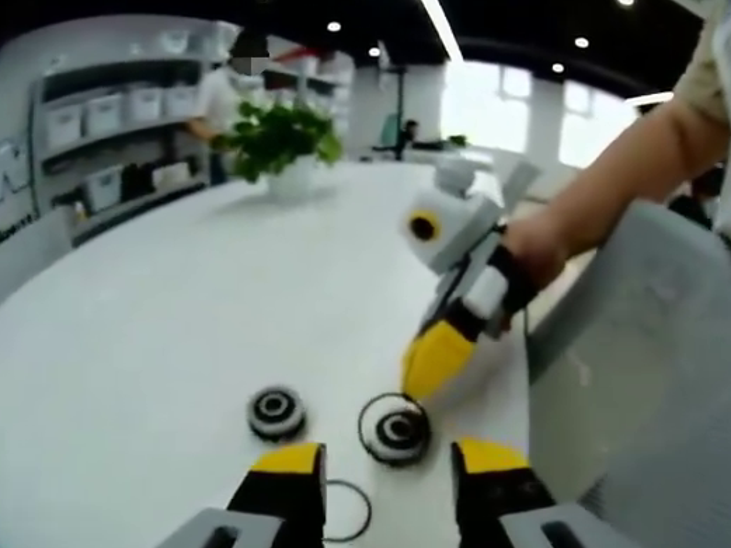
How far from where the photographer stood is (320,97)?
3439 millimetres

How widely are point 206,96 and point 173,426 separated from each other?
1.628m

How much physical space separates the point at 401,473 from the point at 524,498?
0.407ft

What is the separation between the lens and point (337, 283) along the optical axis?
0.379 metres

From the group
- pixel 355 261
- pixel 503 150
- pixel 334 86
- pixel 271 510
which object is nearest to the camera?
pixel 271 510

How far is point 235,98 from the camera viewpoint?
4.192 feet

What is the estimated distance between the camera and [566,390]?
8.28 inches

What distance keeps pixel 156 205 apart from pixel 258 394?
2585mm

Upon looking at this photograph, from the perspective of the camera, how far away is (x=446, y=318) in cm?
17.6

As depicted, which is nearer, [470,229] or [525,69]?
[470,229]

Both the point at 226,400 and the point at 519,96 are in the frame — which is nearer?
the point at 226,400

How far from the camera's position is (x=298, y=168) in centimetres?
78.5

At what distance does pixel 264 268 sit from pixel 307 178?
19.10 inches

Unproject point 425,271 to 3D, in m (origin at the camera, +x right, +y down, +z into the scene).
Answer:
(0.084, -0.005, 0.411)

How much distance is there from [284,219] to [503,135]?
459.3 centimetres

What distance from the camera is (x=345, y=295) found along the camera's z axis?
1.161 feet

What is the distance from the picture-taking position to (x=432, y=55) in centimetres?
385.2

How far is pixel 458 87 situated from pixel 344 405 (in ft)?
16.718

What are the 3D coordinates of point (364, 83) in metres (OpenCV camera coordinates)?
(-0.070, -3.226, 4.296)

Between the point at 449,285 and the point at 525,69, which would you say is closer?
the point at 449,285

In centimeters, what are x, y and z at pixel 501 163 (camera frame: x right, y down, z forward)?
(212.4, -182.2, 419.3)

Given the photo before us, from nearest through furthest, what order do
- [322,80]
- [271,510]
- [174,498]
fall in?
[271,510] → [174,498] → [322,80]

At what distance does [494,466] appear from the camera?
0.245ft
